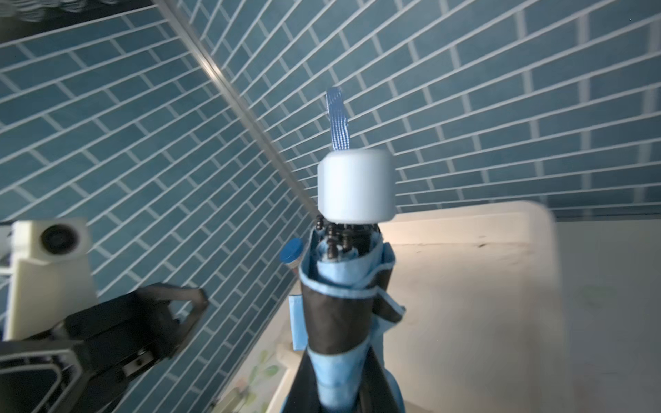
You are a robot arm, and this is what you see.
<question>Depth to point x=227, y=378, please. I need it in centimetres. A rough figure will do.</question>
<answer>approximately 71 centimetres</answer>
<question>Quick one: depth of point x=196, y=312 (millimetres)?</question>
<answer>approximately 215 millimetres</answer>
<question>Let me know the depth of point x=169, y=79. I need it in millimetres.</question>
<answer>approximately 669 millimetres</answer>
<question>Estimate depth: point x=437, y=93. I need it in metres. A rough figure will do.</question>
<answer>approximately 0.48 metres</answer>
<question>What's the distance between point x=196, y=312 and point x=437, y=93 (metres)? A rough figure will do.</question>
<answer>approximately 0.53 metres</answer>
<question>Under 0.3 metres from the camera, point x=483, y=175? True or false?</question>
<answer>false</answer>
